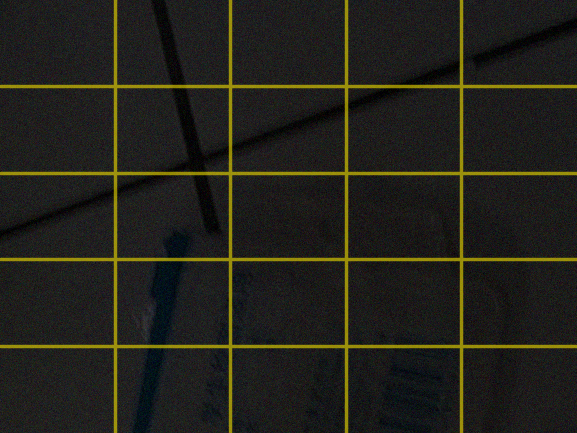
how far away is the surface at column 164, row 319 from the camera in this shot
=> ~18.8 cm
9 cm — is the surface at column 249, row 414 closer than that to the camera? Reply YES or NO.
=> NO
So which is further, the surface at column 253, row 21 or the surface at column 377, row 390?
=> the surface at column 253, row 21
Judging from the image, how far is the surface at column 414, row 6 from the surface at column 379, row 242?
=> ~6.0 cm
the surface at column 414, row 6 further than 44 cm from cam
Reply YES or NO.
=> NO
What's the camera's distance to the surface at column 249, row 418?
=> ~17.6 cm
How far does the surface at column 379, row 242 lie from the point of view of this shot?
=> ~17.9 cm
